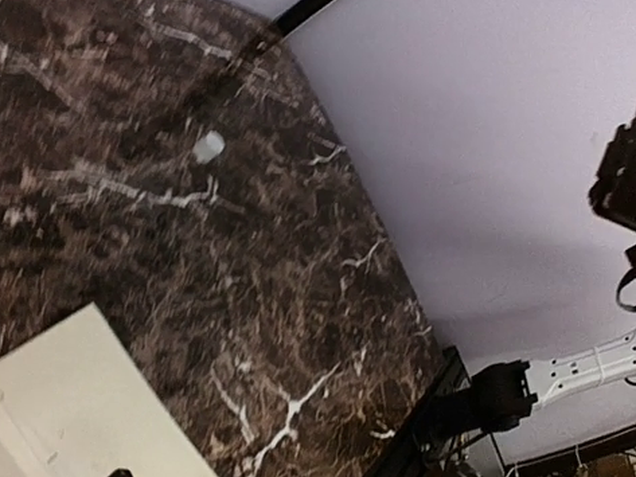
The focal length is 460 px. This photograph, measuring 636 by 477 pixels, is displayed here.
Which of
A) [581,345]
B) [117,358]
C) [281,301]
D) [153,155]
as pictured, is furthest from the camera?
[581,345]

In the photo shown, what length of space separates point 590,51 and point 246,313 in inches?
27.43

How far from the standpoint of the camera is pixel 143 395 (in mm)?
288

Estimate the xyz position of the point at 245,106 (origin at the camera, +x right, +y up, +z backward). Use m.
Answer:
(-0.094, 0.174, -0.587)

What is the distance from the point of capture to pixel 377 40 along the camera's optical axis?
2.737 feet

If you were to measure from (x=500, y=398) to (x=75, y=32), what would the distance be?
2.120 feet

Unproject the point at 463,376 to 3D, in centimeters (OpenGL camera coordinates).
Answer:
(26.6, -24.8, -78.6)

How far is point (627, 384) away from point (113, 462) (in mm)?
808

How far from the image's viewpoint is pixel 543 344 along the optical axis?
2.431 feet

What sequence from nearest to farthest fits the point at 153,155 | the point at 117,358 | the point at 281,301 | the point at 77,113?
the point at 117,358
the point at 77,113
the point at 153,155
the point at 281,301

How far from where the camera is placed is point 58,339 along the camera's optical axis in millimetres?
255

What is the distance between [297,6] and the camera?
0.879 metres

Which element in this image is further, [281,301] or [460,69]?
[460,69]

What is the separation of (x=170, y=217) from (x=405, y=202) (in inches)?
21.26

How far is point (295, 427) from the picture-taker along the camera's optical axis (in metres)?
0.397

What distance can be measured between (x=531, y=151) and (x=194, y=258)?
1.972 feet

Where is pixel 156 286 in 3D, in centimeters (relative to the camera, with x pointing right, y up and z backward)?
(-12.6, -3.8, -34.5)

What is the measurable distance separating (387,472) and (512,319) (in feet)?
1.343

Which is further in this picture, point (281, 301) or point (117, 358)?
point (281, 301)

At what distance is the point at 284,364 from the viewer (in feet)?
1.402

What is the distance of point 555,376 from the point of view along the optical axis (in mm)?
529

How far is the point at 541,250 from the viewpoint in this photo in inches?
28.86

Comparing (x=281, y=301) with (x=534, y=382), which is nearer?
(x=281, y=301)
